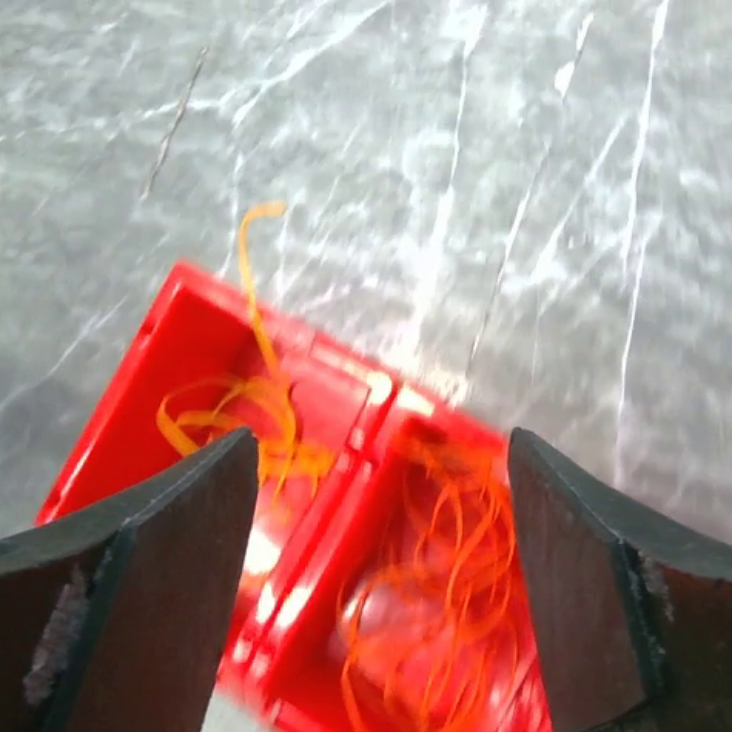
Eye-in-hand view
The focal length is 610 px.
Query: Measure the sideways offset of the red tray at (279, 666) from the jaws. A rough figure will do.
Result: Left 5 centimeters.
